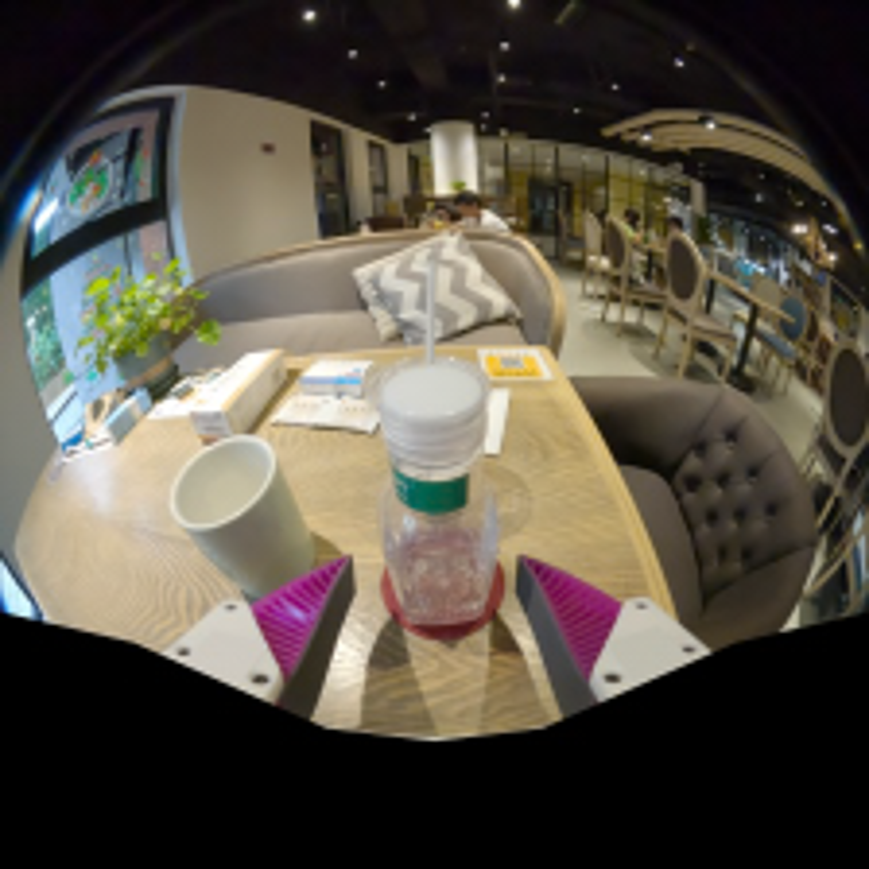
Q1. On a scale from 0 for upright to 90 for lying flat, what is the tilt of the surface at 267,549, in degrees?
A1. 1

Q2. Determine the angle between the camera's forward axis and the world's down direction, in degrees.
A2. 51

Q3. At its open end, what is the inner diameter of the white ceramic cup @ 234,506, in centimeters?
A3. 7.8

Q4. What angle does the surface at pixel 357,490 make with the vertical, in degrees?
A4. 90

